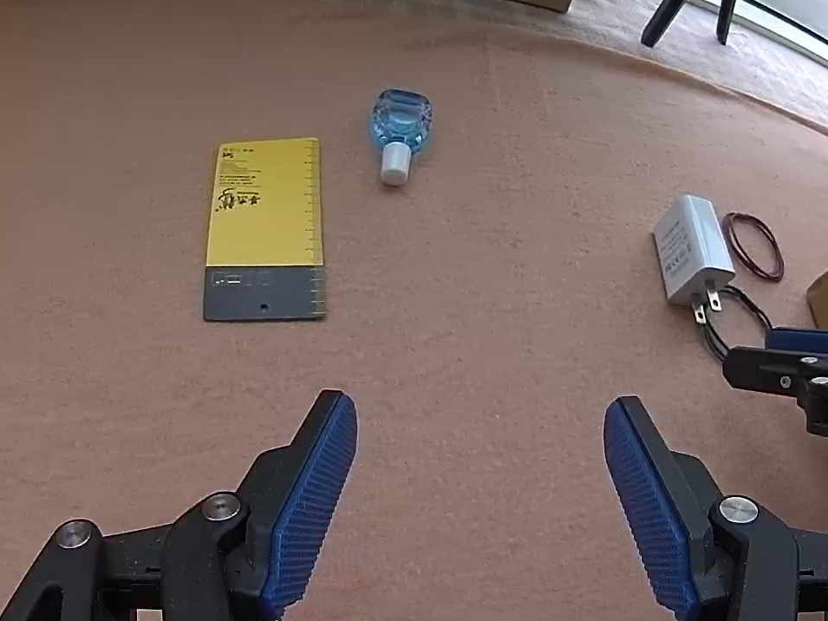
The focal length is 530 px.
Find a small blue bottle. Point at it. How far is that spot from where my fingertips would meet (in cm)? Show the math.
Where the fingertips would meet: at (480, 399), depth ≈ 13.1 cm
Small blue bottle: at (402, 114), depth ≈ 26.1 cm
Forward = object depth - fingertip depth = 26.1 - 13.1 = 13.0 cm
Right of the fingertips ≈ -3.9 cm
Down from the fingertips ≈ -10.9 cm
Distance = √(forward² + right² + down²) = √(13.0² + (-3.9)² + (-10.9)²) = 17.4 cm
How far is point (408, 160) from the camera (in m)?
0.25
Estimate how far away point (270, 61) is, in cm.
27.7
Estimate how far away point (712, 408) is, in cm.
23.9
